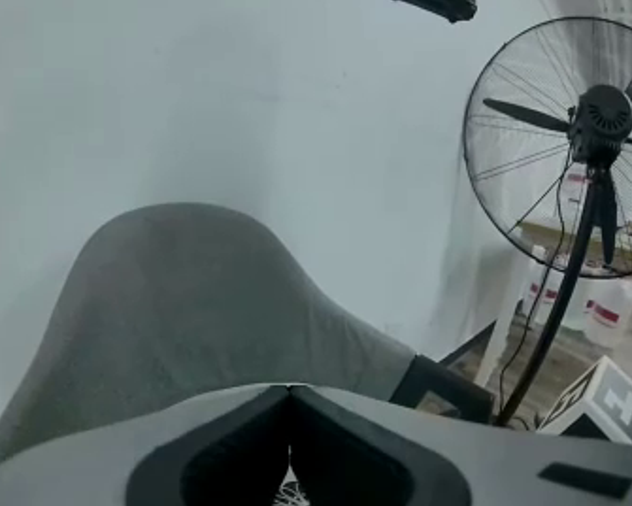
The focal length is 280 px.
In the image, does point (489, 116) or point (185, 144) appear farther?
point (489, 116)

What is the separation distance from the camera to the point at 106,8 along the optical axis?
0.249 m

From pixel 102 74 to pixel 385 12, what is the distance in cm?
61.2

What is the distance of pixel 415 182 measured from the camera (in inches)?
29.50

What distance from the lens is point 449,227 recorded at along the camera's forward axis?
0.939 metres

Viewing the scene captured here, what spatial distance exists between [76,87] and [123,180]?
143 mm

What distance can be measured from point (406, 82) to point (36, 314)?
881mm

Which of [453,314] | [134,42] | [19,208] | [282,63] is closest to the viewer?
[19,208]

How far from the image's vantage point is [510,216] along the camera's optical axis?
813 mm

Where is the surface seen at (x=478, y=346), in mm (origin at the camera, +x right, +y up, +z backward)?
(919, -523, -1479)

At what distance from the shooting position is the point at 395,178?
0.692 metres

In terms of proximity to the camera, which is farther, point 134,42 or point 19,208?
point 134,42

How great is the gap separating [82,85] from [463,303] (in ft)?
4.585

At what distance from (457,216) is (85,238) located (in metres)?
1.043

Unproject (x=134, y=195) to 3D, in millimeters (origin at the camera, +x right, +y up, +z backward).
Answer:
(-255, 82, -350)

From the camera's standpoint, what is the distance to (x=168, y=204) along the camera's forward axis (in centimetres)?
37.3

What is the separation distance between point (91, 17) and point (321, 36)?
1.286ft

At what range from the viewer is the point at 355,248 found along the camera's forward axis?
26.00 inches

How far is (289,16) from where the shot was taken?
41.3 cm

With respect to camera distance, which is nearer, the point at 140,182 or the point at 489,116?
the point at 140,182

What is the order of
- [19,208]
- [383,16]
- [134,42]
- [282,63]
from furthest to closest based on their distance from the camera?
[383,16]
[282,63]
[134,42]
[19,208]

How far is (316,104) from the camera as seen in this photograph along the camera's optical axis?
0.497 m

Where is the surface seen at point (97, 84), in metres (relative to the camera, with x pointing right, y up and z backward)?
(-0.284, 0.226, -0.277)
